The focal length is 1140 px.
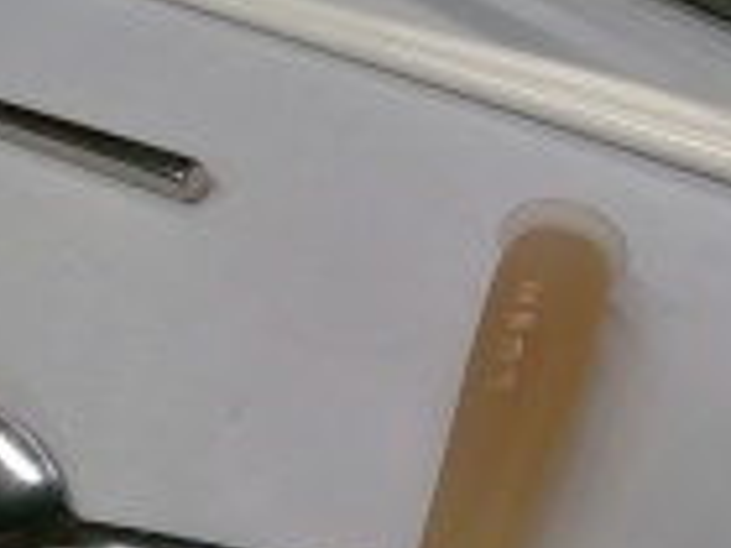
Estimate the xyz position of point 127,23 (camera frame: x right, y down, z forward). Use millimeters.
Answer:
(-56, -58, 277)

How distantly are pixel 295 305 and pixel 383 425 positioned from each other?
0.033 m

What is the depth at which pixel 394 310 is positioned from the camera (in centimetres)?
19.3

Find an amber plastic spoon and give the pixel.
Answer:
(493, 467)

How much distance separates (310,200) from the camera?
21.8cm

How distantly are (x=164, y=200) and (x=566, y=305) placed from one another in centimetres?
9.0

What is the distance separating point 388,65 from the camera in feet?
0.798

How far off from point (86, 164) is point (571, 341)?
0.385ft

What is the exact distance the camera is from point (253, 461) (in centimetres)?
17.5

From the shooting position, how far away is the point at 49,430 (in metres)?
0.188

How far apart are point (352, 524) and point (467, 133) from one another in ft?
0.298

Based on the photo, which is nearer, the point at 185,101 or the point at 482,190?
the point at 482,190

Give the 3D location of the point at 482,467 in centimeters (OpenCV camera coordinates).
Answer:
(1.6, 2.7, 15.6)

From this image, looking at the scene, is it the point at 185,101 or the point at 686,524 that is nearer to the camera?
the point at 686,524

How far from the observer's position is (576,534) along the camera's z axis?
155 mm

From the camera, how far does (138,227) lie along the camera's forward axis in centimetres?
22.2

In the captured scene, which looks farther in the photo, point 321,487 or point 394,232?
point 394,232

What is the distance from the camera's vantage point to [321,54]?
0.253 meters
